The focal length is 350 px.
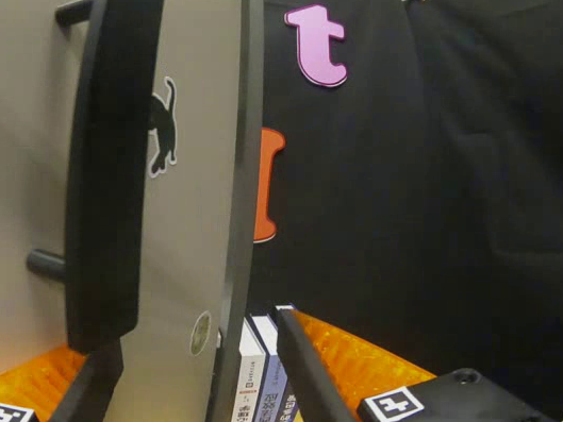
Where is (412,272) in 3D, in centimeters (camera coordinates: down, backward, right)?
(22.0, -100.1, 42.0)

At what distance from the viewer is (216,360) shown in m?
0.33

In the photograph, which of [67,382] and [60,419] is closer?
[60,419]

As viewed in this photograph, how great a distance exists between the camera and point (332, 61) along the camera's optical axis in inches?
34.67

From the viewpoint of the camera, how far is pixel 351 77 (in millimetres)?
902

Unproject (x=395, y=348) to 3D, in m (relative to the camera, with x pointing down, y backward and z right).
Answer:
(0.512, -1.011, 0.408)

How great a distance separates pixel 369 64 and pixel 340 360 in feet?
3.33

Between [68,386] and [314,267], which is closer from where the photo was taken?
[68,386]

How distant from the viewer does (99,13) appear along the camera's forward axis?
6.6 centimetres

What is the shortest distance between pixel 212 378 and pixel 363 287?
69.7cm

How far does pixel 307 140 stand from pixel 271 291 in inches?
17.54

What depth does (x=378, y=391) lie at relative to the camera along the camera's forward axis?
0.288 ft

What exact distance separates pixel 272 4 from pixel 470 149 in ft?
2.45

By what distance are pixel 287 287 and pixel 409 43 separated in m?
0.96

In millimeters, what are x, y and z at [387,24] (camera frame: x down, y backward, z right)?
(-675, -950, 408)

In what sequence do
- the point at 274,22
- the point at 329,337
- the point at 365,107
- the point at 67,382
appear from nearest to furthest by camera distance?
the point at 67,382, the point at 329,337, the point at 274,22, the point at 365,107

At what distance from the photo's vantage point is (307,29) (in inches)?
33.48

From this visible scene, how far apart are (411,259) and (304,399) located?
0.98m

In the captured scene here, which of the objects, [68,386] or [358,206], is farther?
[358,206]

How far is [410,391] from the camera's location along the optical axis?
0.267ft

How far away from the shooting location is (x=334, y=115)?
0.89m

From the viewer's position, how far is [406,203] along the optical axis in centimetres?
97.7

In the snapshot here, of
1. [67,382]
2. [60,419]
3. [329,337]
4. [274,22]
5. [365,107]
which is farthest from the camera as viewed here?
[365,107]
